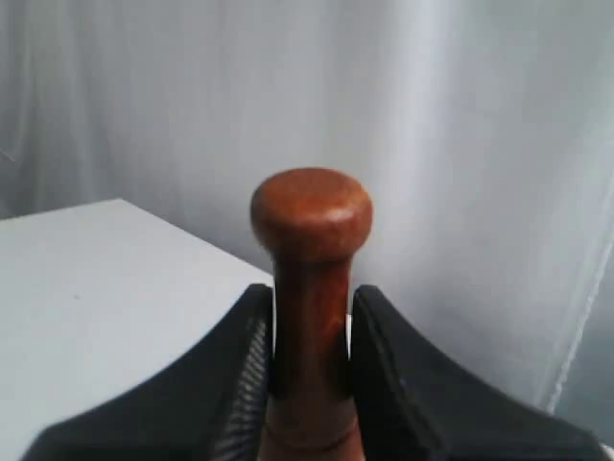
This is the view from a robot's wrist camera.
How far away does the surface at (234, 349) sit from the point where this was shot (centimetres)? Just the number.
8
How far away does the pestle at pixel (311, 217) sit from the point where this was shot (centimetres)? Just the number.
9
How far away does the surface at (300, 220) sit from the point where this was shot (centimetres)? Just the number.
9
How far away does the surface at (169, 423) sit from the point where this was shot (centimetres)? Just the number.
6
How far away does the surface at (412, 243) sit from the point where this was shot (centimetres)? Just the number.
56
